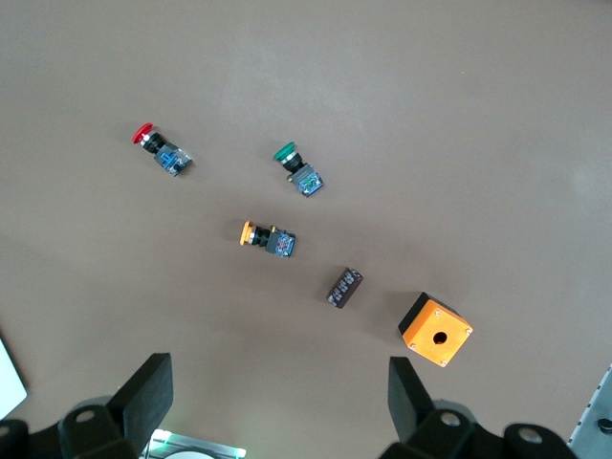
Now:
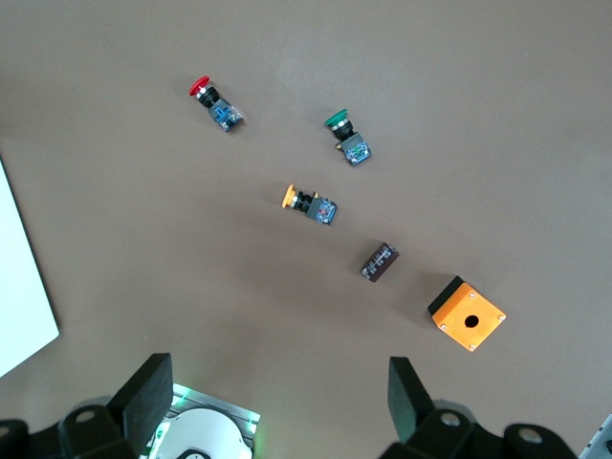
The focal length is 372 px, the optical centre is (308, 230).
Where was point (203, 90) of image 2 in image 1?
[146, 137]
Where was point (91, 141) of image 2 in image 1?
[39, 196]
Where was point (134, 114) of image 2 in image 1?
[80, 166]
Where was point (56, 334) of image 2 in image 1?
[25, 395]
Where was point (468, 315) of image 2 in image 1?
[435, 332]
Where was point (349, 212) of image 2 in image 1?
[308, 242]
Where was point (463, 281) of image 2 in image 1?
[428, 298]
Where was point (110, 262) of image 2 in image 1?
[73, 316]
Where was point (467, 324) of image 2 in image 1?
[435, 341]
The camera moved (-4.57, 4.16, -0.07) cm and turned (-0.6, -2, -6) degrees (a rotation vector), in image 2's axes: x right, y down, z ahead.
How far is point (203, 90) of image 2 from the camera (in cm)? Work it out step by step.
Match in image 1: (146, 137)
Lens distortion: small
Without the rotation = (146, 137) rotated by (0.6, 2, 6) degrees = (171, 119)
Shift in x = 171 − 203 = -32 px
Pixels from centre = 171 − 308 = -137 px
Depth = (focal length × move right − pixels from centre × move ahead) ÷ shift = (372 × (-4.57) − (-137) × (-0.07)) ÷ (-32) = (-1700.04 − 9.59) ÷ (-32) = -1709.63 ÷ (-32) = 53.4 cm
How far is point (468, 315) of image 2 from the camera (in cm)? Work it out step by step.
Match in image 1: (435, 332)
Lens distortion: small
Without the rotation = (435, 332) rotated by (0.6, 2, 6) degrees = (438, 343)
Shift in x = 438 − 468 = -30 px
Pixels from centre = 438 − 308 = 130 px
Depth = (focal length × move right − pixels from centre × move ahead) ÷ shift = (372 × (-4.57) − 130 × (-0.07)) ÷ (-30) = (-1700.04 − (-9.1)) ÷ (-30) = -1690.94 ÷ (-30) = 56.4 cm
